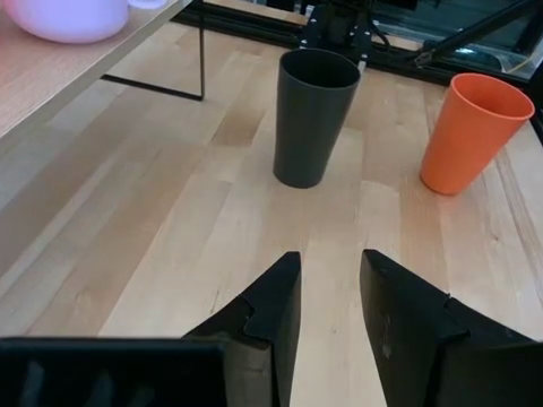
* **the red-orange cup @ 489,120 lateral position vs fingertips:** Right 18 centimetres
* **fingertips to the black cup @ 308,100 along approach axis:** 24 centimetres
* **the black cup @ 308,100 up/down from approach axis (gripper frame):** Up 3 centimetres
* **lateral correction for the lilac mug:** Left
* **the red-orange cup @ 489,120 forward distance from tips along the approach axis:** 26 centimetres
